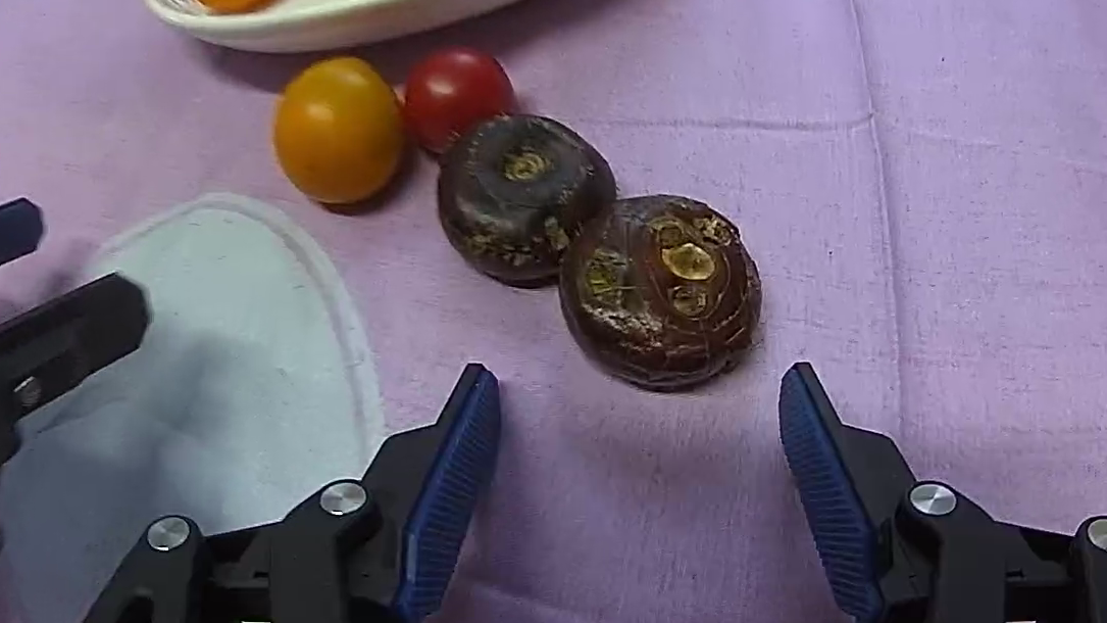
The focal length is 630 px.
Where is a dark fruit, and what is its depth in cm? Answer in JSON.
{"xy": [657, 280], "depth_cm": 12.2}
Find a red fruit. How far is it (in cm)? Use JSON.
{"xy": [459, 86], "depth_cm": 15.6}
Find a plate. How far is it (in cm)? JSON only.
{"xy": [322, 12], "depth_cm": 15.4}
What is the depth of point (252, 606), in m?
0.060
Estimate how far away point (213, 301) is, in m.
0.144
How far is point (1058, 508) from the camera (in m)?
0.104
